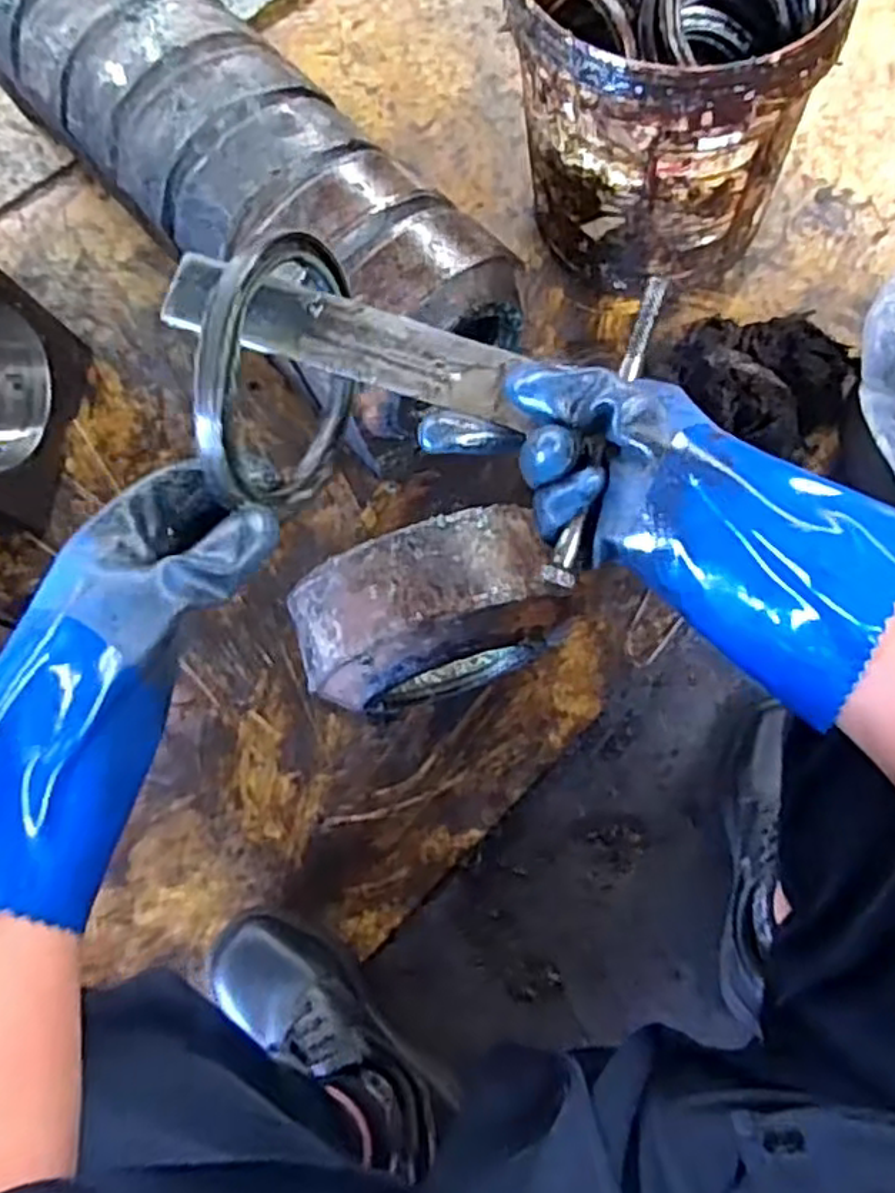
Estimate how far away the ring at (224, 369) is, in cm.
46.6
